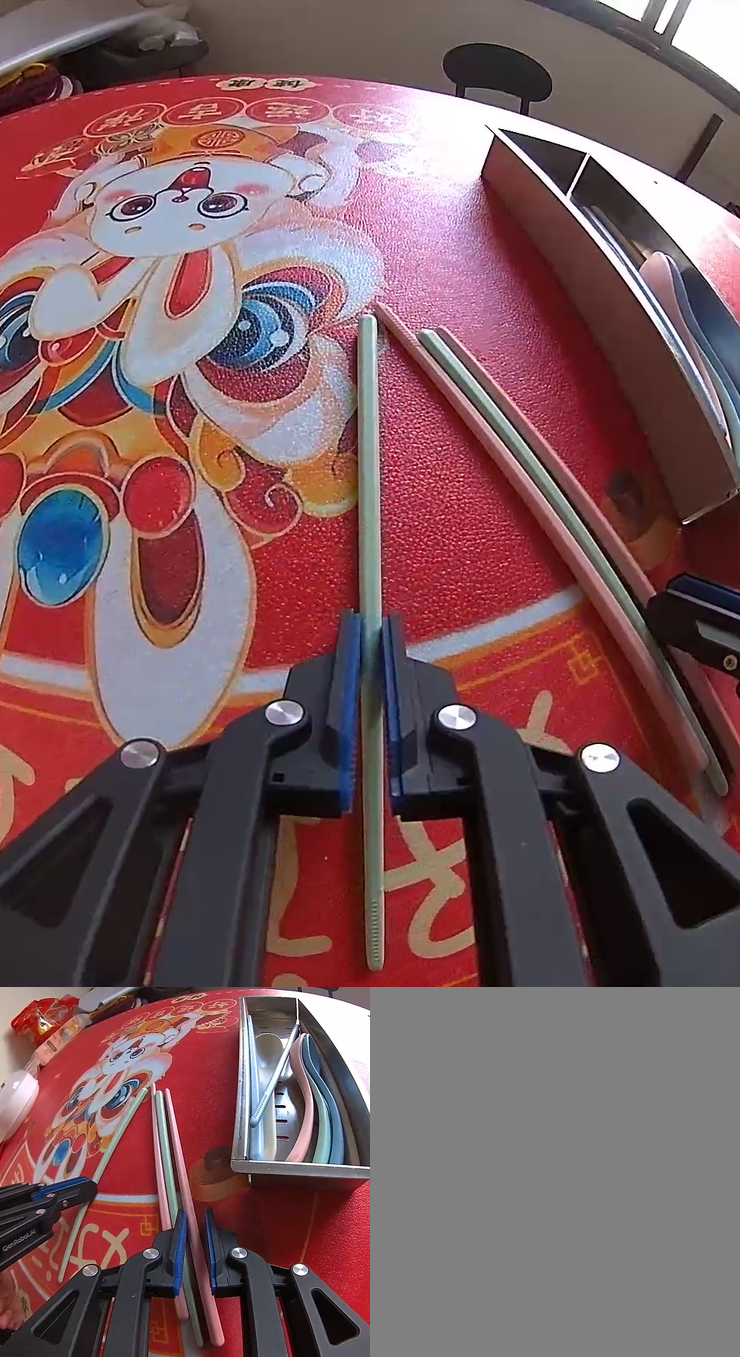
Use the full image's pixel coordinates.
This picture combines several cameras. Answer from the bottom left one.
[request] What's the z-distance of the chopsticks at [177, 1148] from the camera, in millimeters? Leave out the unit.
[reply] 157
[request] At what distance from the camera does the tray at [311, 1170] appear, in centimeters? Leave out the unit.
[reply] 8.0
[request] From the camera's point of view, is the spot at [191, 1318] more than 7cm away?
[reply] yes
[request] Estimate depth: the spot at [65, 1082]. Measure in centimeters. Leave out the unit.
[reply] 33.8
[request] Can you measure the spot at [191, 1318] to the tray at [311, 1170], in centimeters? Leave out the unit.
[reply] 11.3
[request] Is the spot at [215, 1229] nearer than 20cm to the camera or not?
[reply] yes
